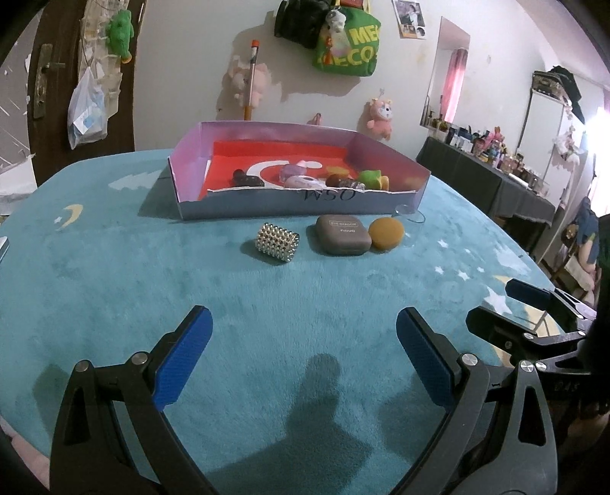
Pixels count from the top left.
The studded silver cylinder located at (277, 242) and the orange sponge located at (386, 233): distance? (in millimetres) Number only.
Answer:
110
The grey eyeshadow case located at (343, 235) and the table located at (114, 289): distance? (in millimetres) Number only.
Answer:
202
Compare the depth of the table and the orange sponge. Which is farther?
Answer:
orange sponge
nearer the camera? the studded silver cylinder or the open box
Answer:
studded silver cylinder
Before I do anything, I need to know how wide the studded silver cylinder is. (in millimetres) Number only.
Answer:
34
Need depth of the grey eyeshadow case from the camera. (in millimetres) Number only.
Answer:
212
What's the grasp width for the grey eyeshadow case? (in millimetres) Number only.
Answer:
52
